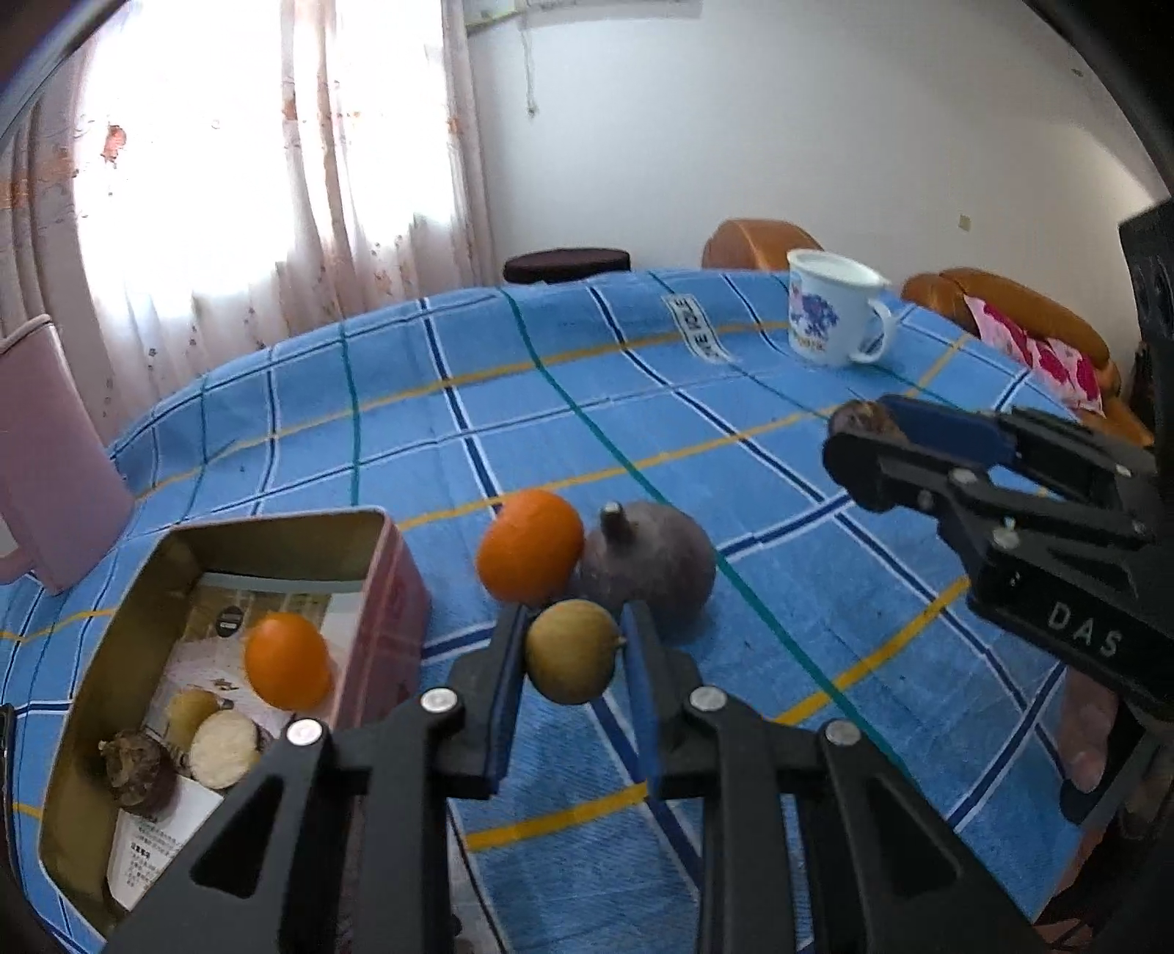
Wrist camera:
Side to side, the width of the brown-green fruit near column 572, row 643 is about 2.3 cm.
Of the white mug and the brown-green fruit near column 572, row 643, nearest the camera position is the brown-green fruit.
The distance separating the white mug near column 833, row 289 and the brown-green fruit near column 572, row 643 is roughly 37.7 cm.
